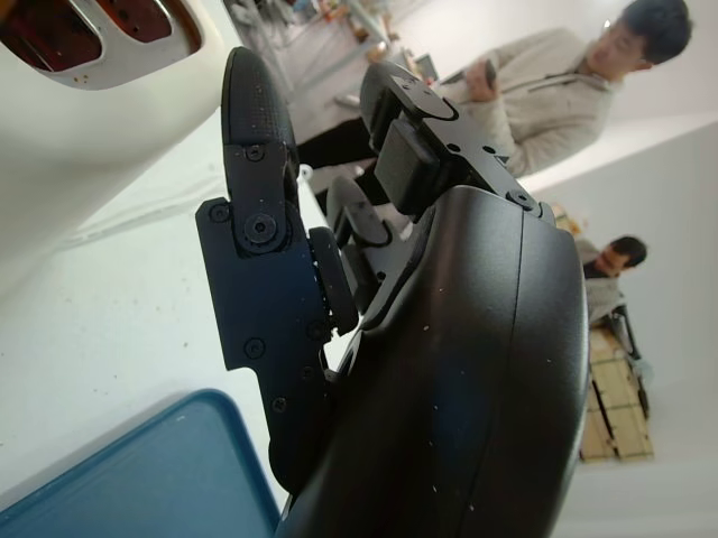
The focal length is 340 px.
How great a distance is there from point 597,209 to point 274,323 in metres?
3.347

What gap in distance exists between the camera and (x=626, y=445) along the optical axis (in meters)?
2.547

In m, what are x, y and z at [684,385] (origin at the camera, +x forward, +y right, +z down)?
(2.538, 2.626, 0.947)

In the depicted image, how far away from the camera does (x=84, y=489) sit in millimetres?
186

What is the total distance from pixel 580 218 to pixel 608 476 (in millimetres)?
2063

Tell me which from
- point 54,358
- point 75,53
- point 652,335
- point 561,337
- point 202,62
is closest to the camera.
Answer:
point 561,337

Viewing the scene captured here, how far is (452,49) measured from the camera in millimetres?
2688

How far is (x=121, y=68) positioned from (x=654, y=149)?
11.687 feet

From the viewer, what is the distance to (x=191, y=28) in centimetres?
14.4

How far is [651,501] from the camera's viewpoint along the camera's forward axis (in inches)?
92.73

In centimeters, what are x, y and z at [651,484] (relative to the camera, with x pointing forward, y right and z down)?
(242.7, 227.9, 166.1)

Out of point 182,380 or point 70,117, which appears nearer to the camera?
point 70,117

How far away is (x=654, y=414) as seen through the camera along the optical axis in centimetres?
260.9

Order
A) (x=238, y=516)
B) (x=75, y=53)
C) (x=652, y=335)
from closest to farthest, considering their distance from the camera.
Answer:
1. (x=75, y=53)
2. (x=238, y=516)
3. (x=652, y=335)

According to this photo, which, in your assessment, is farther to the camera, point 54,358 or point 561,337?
point 54,358

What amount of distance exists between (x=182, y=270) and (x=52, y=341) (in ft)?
0.344

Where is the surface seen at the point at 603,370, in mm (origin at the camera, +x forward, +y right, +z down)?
(2498, 1914, 802)

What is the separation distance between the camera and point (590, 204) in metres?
2.709

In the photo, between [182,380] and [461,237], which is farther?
[182,380]

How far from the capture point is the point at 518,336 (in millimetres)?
61

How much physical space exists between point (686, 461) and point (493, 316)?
12.364 ft

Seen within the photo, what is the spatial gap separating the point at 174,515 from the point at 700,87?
3824 mm

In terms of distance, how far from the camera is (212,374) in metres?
0.284
